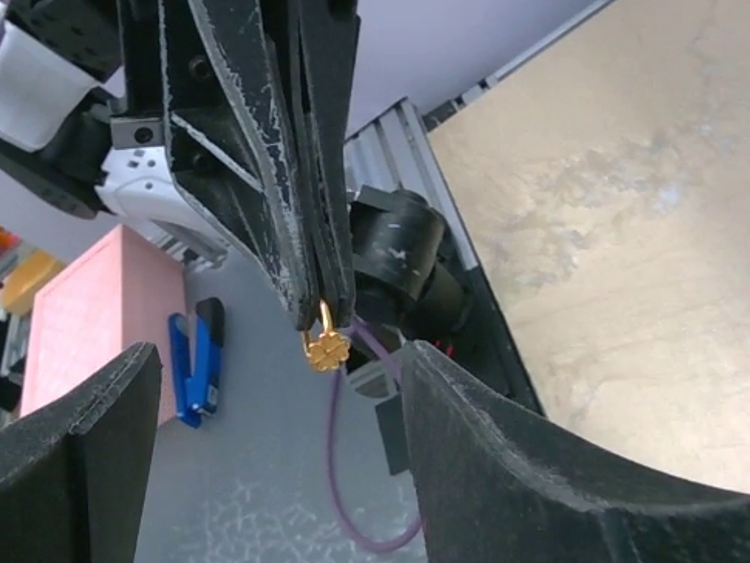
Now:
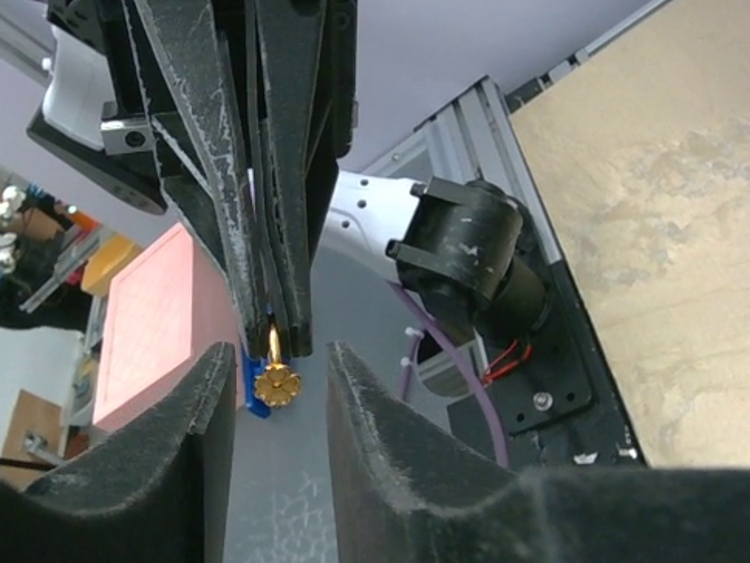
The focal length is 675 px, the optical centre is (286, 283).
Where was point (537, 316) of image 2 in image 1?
[457, 318]
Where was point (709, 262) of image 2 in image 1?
[607, 265]
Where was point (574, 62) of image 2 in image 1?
[484, 86]
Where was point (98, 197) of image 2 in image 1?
[24, 205]
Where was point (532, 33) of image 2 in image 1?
[447, 58]
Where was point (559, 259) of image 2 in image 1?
[475, 265]
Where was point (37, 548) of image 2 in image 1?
on the gripper
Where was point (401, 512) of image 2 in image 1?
on the gripper
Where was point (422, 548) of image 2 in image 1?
on the gripper
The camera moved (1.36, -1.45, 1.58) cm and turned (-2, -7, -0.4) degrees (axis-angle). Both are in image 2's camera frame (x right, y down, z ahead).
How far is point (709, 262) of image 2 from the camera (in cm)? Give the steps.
In image 1: (607, 265)
Lens distortion: small
Without the rotation = (607, 265) rotated by (2, 7, 0.4) degrees = (716, 242)
Shift in y = 242 − 262 = -20 px
Pixels from centre = 242 − 283 = -41 px
Depth = (focal length × move down − pixels from centre × move ahead) ÷ shift = (675 × (-1.45) − (-41) × 1.58) ÷ (-20) = (-978.75 − (-64.78)) ÷ (-20) = -913.97 ÷ (-20) = 45.7 cm
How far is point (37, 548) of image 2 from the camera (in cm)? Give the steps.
In image 1: it moves with the camera, so can't triangulate
Estimated depth ≈ 4.1 cm
